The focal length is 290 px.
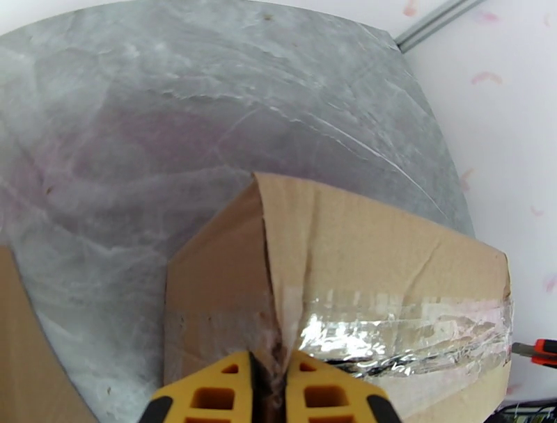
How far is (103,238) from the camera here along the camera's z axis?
0.656 ft

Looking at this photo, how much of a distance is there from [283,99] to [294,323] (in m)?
0.287

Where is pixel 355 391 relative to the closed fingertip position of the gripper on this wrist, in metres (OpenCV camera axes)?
(0.019, -0.004, -0.028)

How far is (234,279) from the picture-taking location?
9.5cm

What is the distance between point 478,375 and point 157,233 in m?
0.274

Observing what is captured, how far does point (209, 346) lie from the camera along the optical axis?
0.110 m

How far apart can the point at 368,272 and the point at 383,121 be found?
361mm

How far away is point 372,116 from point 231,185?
24.7 cm

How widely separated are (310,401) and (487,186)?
0.638 metres

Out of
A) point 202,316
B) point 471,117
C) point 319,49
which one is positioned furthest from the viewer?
point 471,117

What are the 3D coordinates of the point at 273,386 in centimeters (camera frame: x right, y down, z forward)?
(0.0, 4.7, 7.1)

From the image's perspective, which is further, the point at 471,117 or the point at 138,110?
the point at 471,117

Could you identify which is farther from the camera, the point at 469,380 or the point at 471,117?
the point at 471,117

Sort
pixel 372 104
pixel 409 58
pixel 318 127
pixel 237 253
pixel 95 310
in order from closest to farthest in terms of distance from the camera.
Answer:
pixel 237 253 < pixel 95 310 < pixel 318 127 < pixel 372 104 < pixel 409 58

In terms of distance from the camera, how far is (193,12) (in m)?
0.280

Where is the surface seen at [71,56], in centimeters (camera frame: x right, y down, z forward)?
(-20.5, -16.5, 20.3)

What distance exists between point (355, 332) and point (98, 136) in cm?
24.0

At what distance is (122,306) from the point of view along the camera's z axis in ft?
0.644

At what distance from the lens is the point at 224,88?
0.914ft

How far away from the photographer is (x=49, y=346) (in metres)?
0.152

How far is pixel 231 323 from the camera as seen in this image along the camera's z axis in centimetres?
9.3

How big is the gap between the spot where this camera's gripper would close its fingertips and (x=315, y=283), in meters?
0.030

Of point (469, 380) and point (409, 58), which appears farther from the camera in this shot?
point (409, 58)

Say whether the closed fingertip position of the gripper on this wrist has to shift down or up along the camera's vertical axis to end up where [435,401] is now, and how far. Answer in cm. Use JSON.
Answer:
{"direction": "down", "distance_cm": 5.4}

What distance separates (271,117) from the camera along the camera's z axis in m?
0.298

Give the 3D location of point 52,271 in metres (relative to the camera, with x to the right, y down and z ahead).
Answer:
(-0.170, 0.041, 0.173)

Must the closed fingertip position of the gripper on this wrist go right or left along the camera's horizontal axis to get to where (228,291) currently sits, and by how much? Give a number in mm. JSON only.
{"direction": "left", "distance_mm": 17}
